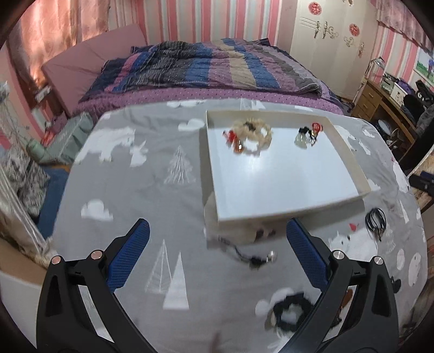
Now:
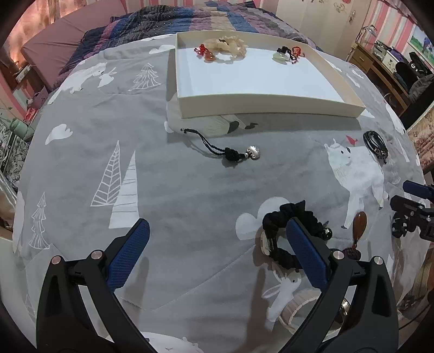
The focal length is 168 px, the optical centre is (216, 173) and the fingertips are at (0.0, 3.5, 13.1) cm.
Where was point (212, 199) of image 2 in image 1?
[240, 292]
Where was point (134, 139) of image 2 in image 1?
[179, 242]
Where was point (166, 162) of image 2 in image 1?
[207, 264]
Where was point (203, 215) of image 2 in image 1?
[234, 302]
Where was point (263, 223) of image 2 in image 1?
[273, 308]
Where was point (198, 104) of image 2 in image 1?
[234, 222]
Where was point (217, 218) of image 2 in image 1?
[243, 303]
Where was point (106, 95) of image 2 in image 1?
[142, 182]
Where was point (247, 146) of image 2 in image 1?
[268, 252]
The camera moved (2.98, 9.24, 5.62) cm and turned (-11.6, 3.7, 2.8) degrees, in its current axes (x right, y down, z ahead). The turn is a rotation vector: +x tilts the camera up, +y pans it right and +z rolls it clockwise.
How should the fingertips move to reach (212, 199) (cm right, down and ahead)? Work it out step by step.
Same point in image 1: (240, 292)
Lens distortion: too large to triangulate
Estimated depth: about 15.3 cm
Right of the camera = (x - centre x) * depth / focal length = (212 - 216) * 15.3 / 168 = -0.4 cm
Down from the camera = (y - centre y) * depth / focal length = (199 - 173) * 15.3 / 168 = 2.4 cm
From the fingertips = (right, down, depth) - fingertips = (-0.4, 2.4, 15.3) - (0.0, 3.5, 13.1) = (-0.4, -1.1, 2.2) cm
Is that point where the fingertips would close? no
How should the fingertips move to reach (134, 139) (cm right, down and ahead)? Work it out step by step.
Same point in image 1: (179, 242)
Lens distortion: too large to triangulate
Estimated depth: about 17.4 cm
Right of the camera: about -9.4 cm
Down from the camera: about -3.9 cm
From the fingertips = (right, down, depth) - fingertips = (-9.4, -3.9, 17.4) - (0.0, 3.5, 13.1) = (-9.4, -7.4, 4.3) cm
Is that point where the fingertips would close? no
